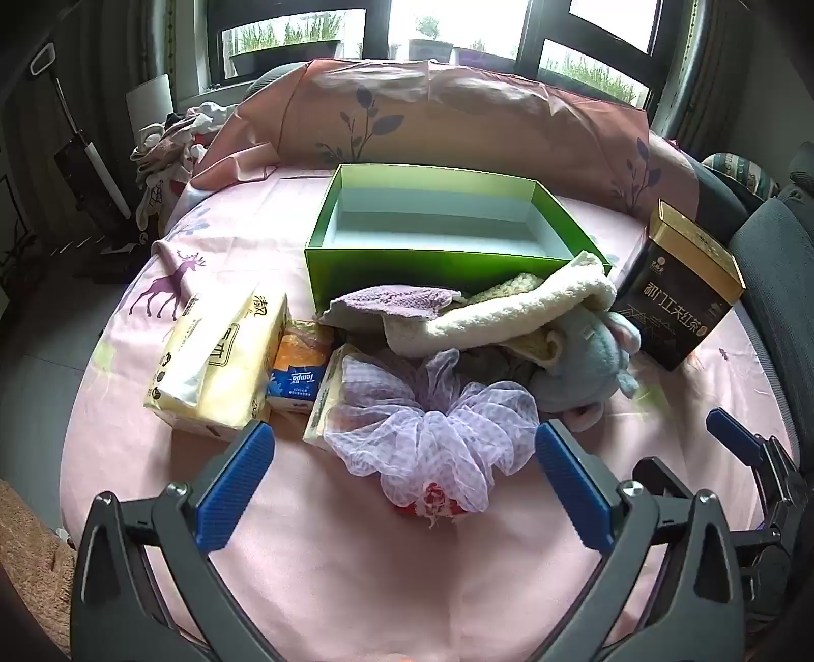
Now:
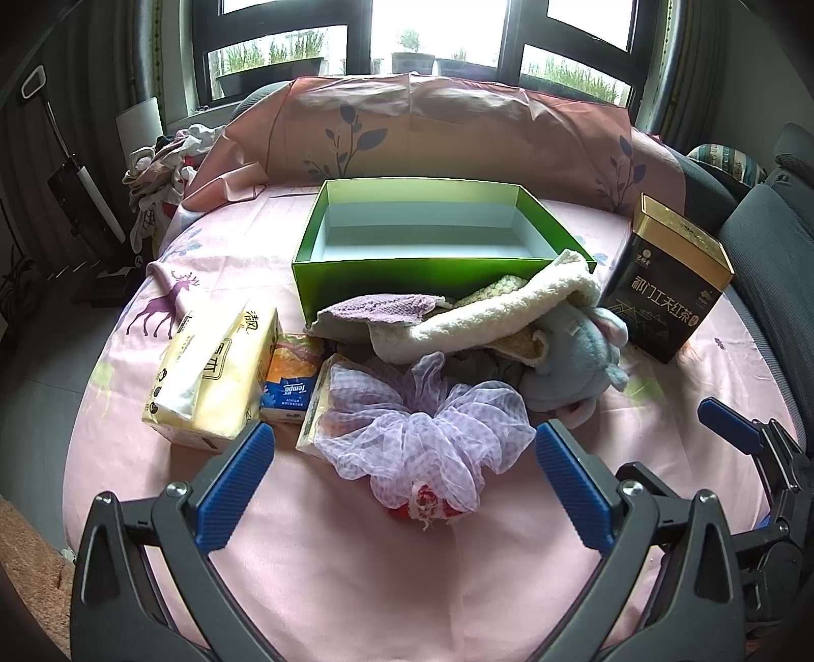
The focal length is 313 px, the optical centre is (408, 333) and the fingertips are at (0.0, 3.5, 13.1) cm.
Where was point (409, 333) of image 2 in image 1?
[425, 328]
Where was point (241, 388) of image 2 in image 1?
[248, 376]
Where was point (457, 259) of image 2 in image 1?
[474, 253]
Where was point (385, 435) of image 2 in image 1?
[399, 433]
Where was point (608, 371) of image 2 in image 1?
[619, 377]
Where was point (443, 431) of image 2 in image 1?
[458, 431]
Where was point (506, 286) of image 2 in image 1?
[522, 284]
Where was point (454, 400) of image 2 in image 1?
[467, 399]
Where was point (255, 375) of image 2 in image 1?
[263, 362]
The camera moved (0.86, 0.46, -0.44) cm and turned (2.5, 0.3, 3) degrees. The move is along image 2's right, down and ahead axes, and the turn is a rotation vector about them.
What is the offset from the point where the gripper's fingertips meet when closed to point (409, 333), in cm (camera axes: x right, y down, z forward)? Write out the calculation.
Match in image 1: (425, 328)
Lens distortion: small
With the camera's turn undone = (425, 328) rotated by (-2.5, -0.3, -3) degrees = (423, 341)
Parallax in x = 423 - 409 = 14 px
Pixels from centre = 423 - 408 = 15 px
Depth = (focal length * move right - pixels from centre * move ahead) / parallax = (313 * 0.86 - 15 * (-0.44)) / 14 = (269.18 - (-6.6)) / 14 = 275.78 / 14 = 19.7 cm
Right of the camera = (x - centre x) * depth / focal length = (409 - 408) * 19.7 / 313 = 0.1 cm
Down from the camera = (y - centre y) * depth / focal length = (333 - 333) * 19.7 / 313 = 0.0 cm
Offset = (right, down, depth) - fingertips = (0.1, 0.0, 19.7) - (0.0, 3.5, 13.1) = (0.1, -3.5, 6.6) cm
Between the fingers? no
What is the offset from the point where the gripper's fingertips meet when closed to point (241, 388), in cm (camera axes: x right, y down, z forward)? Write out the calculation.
Match in image 1: (248, 376)
Lens distortion: too large to triangulate
Depth: about 18.9 cm
Right of the camera: about -11.4 cm
Down from the camera: about 3.7 cm
Offset = (right, down, depth) - fingertips = (-11.4, 3.7, 18.9) - (0.0, 3.5, 13.1) = (-11.4, 0.2, 5.8) cm
Between the fingers? no
